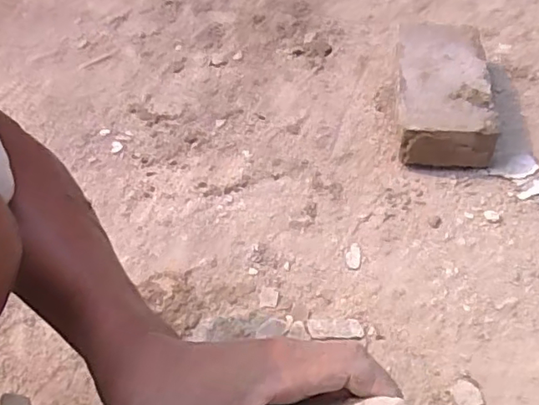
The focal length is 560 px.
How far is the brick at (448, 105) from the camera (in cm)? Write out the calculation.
Edges: (448, 25), (448, 168)
True size ≈ 17.4 cm
Size in pixels = 168 − 25 = 143 px
Depth = focal length × true size ÷ size in pixels = 560 × 17.4 ÷ 143 = 68.1 cm
